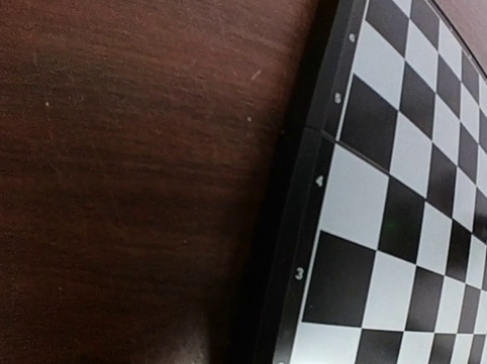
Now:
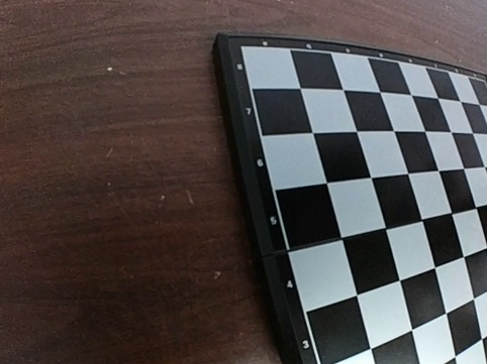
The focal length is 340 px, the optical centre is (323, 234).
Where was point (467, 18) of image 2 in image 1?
out of view
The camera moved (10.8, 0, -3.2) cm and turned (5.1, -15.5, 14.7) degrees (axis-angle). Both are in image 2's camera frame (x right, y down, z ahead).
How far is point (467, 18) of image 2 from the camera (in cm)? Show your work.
Match in image 1: out of view, so can't triangulate
Depth ≈ 36.3 cm
